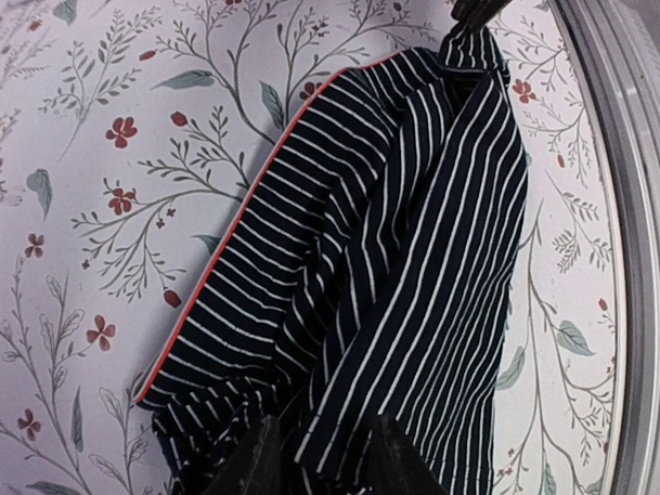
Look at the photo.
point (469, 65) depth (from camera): 15.1cm
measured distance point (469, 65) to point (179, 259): 15.6cm
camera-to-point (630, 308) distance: 17.8cm
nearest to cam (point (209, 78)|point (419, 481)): point (419, 481)
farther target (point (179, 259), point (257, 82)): point (257, 82)
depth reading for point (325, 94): 14.8cm
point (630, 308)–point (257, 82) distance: 25.5cm
